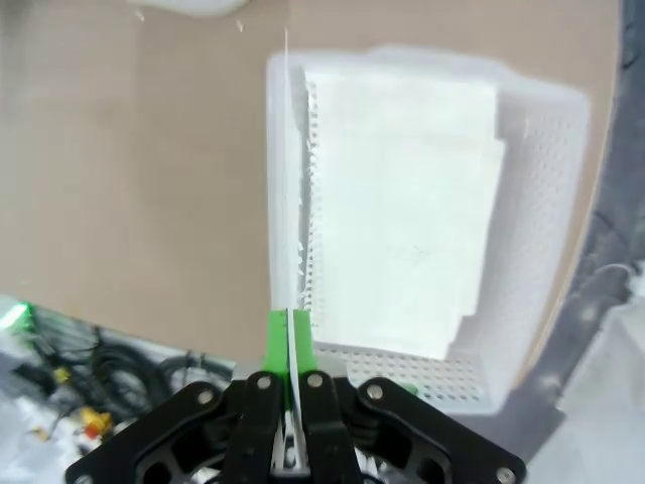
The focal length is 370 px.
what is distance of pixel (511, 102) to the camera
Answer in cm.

24.8 cm.

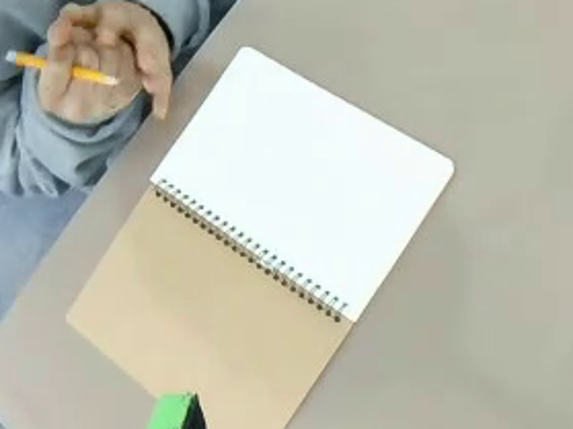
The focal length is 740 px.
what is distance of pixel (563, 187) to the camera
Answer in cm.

52.8 cm.

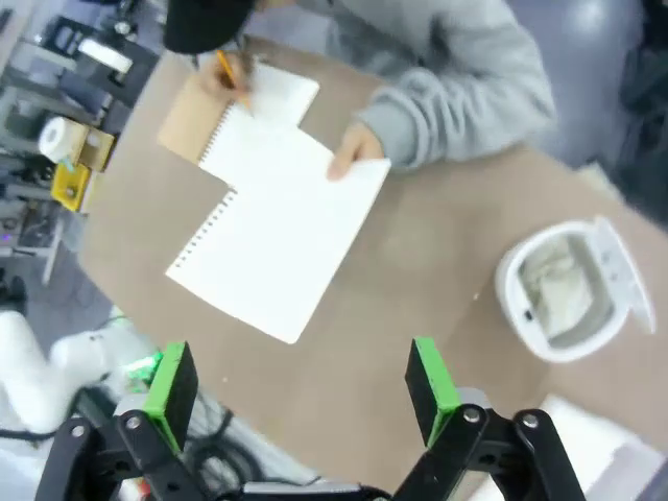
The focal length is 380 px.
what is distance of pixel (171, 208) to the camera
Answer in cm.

64.8 cm.

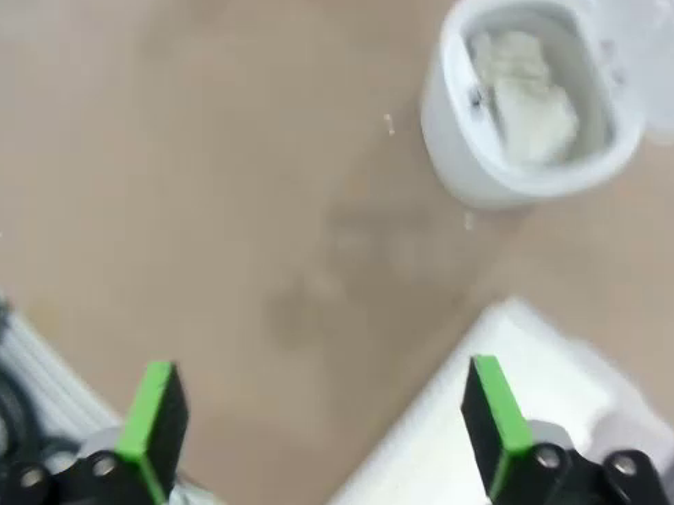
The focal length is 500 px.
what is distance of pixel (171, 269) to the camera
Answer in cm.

43.6 cm.

